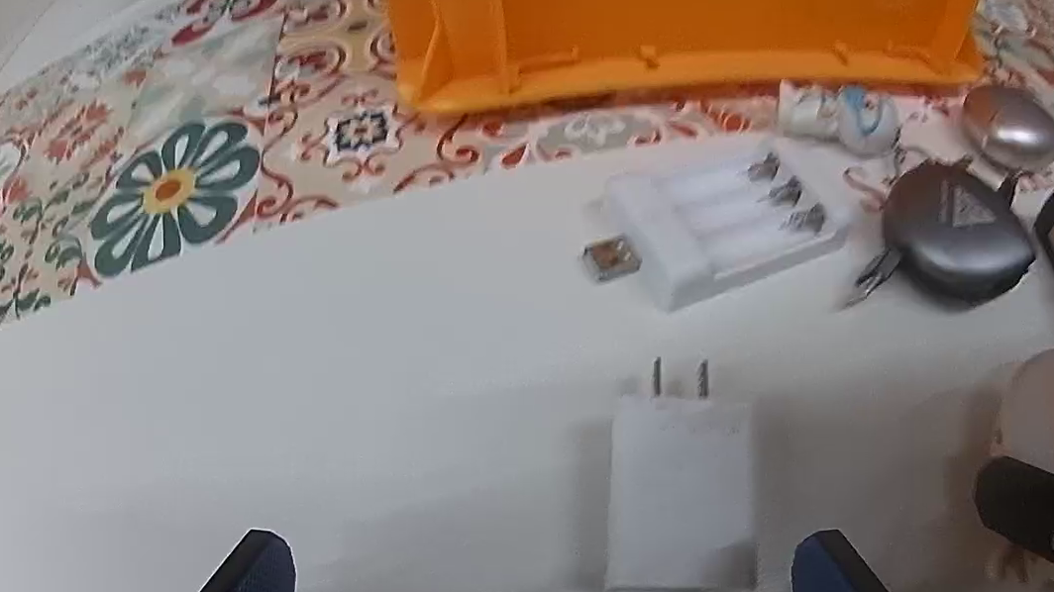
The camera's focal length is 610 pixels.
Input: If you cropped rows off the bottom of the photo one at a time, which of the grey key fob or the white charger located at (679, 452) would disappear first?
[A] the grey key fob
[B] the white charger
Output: [B] the white charger
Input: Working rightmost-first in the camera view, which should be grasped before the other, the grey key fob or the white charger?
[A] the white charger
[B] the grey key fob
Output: [B] the grey key fob
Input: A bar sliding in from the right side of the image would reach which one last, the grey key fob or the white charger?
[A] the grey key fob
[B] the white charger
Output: [B] the white charger
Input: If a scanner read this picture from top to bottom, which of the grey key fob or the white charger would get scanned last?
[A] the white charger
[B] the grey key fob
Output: [A] the white charger
